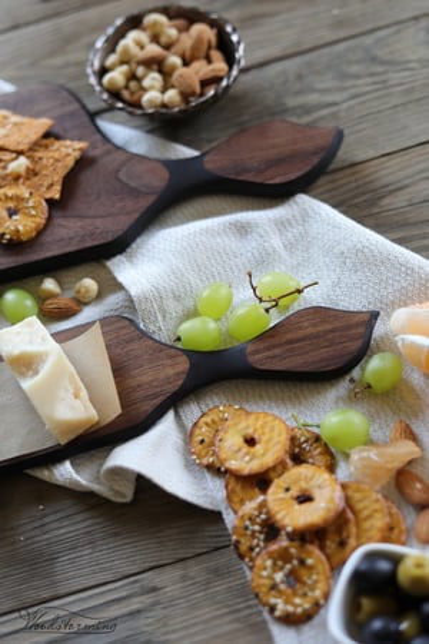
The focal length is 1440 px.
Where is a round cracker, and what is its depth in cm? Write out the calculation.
Position in the image: (292, 580)
Opposite edges: (276, 540), (308, 620)
Size in the image = sqrt((308 - 276)**2 + (620 - 540)**2) = 86 px
Real size ~ 4.2 cm
Depth = focal length * real size / size in the image = 1440 * 4.2 / 86 = 70.3 cm
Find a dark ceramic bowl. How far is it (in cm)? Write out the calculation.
Position in the image: (172, 12)
Opposite edges: (87, 69), (243, 52)
Size in the image = sqrt((243 - 87)**2 + (69 - 52)**2) = 157 px
Real size ~ 9.9 cm
Depth = focal length * real size / size in the image = 1440 * 9.9 / 157 = 90.8 cm
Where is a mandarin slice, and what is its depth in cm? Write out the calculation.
Position in the image: (381, 461)
Opposite edges: (352, 471), (419, 448)
Size in the image = sqrt((419 - 352)**2 + (471 - 448)**2) = 71 px
Real size ~ 3.6 cm
Depth = focal length * real size / size in the image = 1440 * 3.6 / 71 = 73.0 cm
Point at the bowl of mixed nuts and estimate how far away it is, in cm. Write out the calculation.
Position in the image: (166, 62)
Opposite edges: (87, 73), (243, 50)
Size in the image = sqrt((243 - 87)**2 + (73 - 50)**2) = 158 px
Real size ~ 9.8 cm
Depth = focal length * real size / size in the image = 1440 * 9.8 / 158 = 89.3 cm
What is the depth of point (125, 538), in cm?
75.5
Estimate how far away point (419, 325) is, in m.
0.756
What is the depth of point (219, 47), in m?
0.918
